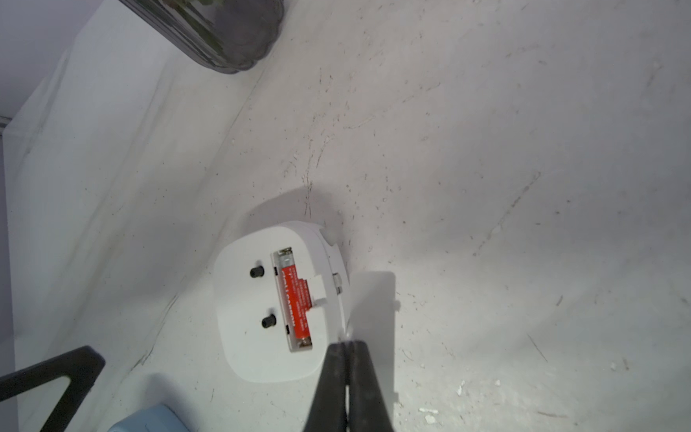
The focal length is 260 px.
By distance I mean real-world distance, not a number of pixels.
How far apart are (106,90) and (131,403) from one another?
357 mm

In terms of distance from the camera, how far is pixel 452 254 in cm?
16.1

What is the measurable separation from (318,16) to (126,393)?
0.415 m

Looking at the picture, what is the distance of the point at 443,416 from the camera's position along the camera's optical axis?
162 millimetres

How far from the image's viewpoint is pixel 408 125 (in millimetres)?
173

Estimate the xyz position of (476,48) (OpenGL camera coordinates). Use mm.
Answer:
(79, 94, -156)

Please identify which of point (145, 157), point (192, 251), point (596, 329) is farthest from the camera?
point (145, 157)

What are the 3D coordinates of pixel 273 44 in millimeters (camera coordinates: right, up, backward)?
(-62, 137, -221)

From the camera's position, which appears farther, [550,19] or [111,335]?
[111,335]

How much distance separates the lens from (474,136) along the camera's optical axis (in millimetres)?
156

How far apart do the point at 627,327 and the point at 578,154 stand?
0.081 metres

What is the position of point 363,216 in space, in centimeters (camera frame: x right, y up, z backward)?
(1.3, 0.0, -18.6)

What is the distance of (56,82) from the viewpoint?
0.407 metres

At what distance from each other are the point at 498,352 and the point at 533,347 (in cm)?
1.7

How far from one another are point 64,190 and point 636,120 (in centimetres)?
60.9

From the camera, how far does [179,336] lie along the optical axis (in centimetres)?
26.7

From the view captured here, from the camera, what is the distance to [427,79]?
16.8 centimetres

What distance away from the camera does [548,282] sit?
14.1 centimetres

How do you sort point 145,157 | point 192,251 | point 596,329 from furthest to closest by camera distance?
point 145,157
point 192,251
point 596,329

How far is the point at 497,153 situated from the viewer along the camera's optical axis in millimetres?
151

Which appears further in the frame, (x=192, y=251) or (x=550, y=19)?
(x=192, y=251)

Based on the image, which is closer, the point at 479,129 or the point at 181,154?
the point at 479,129

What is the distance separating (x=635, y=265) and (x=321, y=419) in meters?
0.159
